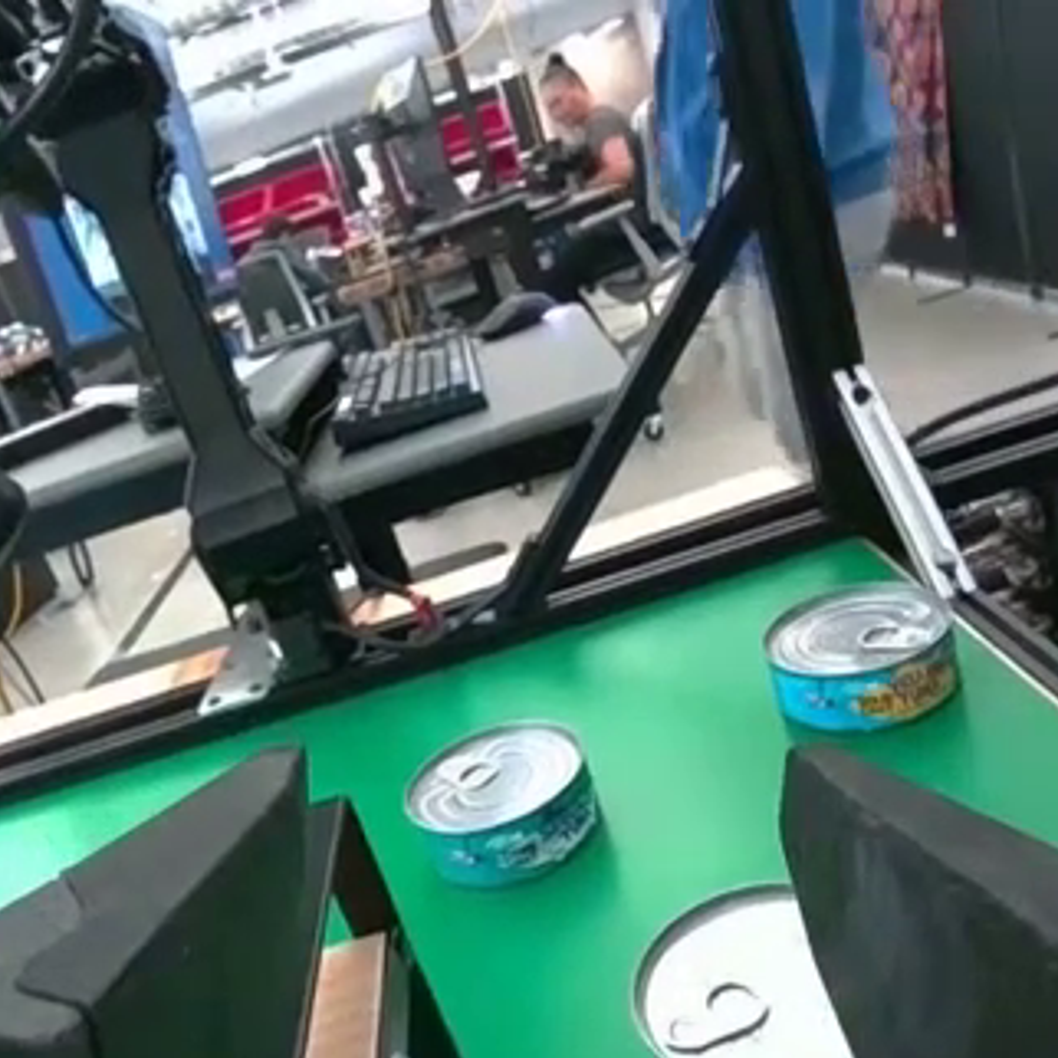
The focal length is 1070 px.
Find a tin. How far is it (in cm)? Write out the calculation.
Position in the image: (862, 645)
Opposite edges: (773, 679), (949, 639)
Apparent size = √((949 − 773)² + (679 − 639)²) = 180 px
True size ≈ 7.7 cm
Depth = focal length × true size / apparent size = 1070 × 7.7 / 180 = 45.8 cm
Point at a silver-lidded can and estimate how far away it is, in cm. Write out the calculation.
Position in the image: (497, 800)
Opposite edges: (429, 843), (585, 765)
Apparent size = √((585 − 429)² + (843 − 765)²) = 174 px
True size ≈ 7.5 cm
Depth = focal length × true size / apparent size = 1070 × 7.5 / 174 = 46.1 cm
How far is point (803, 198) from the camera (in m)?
0.59
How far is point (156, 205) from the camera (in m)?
0.61
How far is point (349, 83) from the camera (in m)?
3.94
